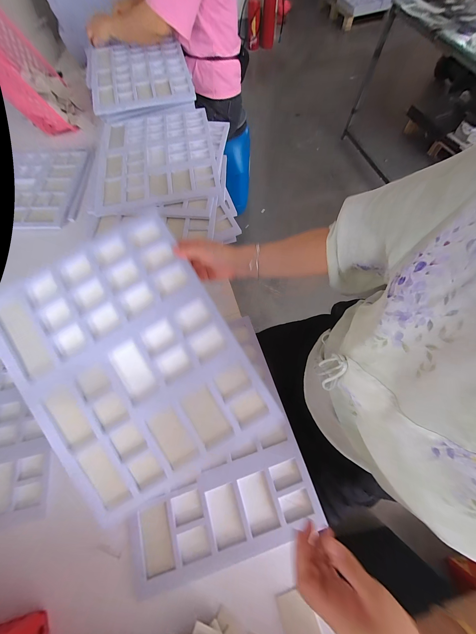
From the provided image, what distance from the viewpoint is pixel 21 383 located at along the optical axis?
1.130 feet

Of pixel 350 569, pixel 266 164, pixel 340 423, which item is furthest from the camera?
pixel 266 164

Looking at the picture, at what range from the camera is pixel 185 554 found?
1.232ft

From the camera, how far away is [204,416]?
0.342 meters

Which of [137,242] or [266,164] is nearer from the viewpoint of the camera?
[137,242]

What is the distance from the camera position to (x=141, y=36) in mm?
919

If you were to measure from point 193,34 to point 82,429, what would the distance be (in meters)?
1.339

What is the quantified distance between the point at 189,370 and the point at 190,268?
6.71 inches

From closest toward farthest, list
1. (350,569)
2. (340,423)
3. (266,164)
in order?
(350,569)
(340,423)
(266,164)

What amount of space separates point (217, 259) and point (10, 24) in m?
1.315

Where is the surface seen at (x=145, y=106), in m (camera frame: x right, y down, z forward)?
(-0.313, -0.711, 0.710)

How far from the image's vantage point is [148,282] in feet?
1.167

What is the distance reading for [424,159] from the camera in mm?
1666

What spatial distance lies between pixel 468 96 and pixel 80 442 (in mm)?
2882

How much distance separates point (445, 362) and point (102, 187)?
0.780m

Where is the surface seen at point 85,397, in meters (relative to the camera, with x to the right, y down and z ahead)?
(-0.251, 0.133, 0.347)

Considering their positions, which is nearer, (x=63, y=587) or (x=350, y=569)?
(x=350, y=569)

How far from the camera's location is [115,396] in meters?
0.346

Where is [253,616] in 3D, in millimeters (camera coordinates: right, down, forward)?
(26, 504, 354)

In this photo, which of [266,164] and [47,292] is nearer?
[47,292]

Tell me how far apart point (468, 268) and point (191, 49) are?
1.287 metres

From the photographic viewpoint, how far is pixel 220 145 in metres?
0.666

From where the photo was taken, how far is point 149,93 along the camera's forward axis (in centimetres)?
75.9
